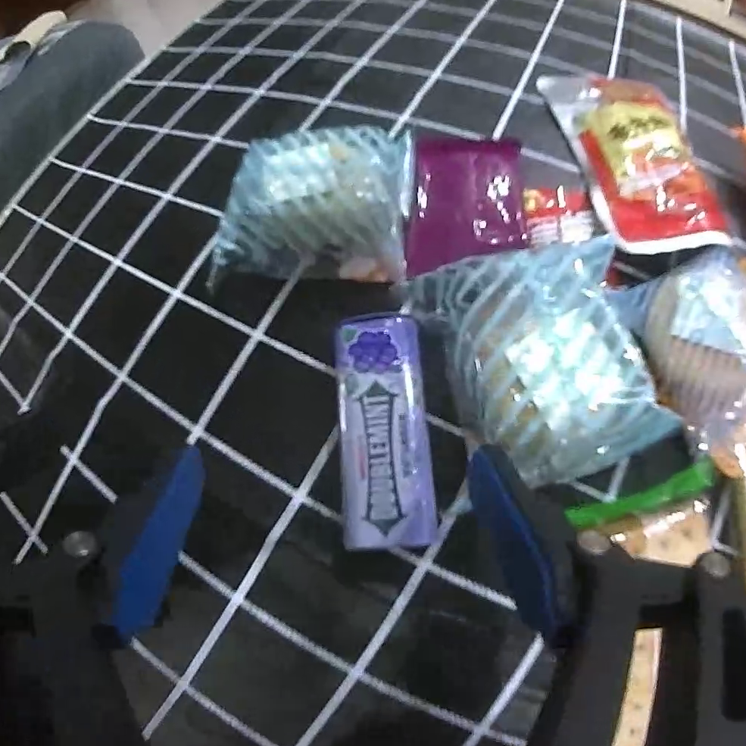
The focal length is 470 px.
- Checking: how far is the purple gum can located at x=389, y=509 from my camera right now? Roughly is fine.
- roughly 13 cm
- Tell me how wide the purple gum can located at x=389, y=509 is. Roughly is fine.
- roughly 3 cm
